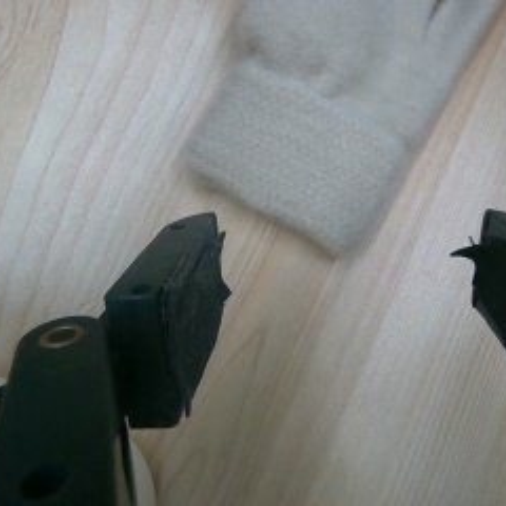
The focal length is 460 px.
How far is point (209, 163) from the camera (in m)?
0.169
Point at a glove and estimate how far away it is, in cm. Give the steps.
Pixel: (310, 135)
Opposite edges: (236, 28), (426, 132)
Size in the image = sqrt((426 - 236)^2 + (132 - 28)^2) = 217 px
Real size ≈ 8.7 cm
Depth = focal length * real size / size in the image = 460 * 8.7 / 217 = 18.4 cm
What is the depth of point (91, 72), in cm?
18.3
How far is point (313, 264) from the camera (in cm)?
18.4
